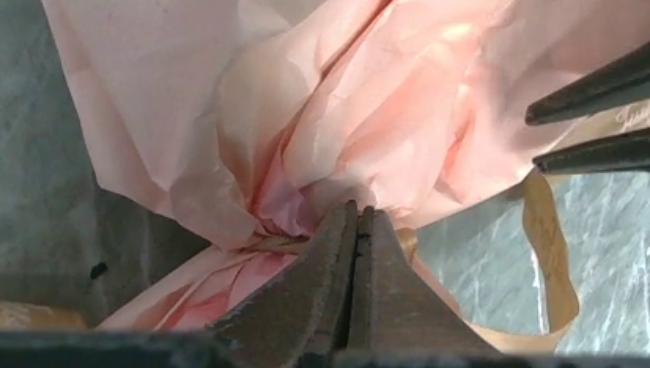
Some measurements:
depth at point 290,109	14.7 centimeters.
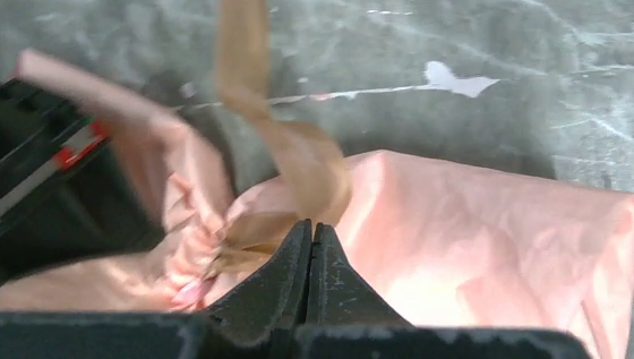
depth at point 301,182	23.5 centimeters.
